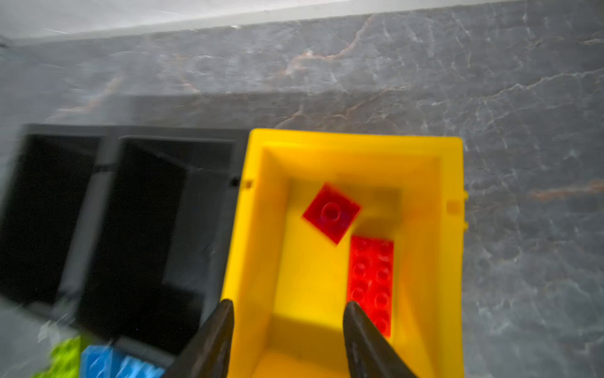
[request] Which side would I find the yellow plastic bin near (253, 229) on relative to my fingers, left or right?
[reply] left
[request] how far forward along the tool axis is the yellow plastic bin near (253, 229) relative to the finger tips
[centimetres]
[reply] 4.4
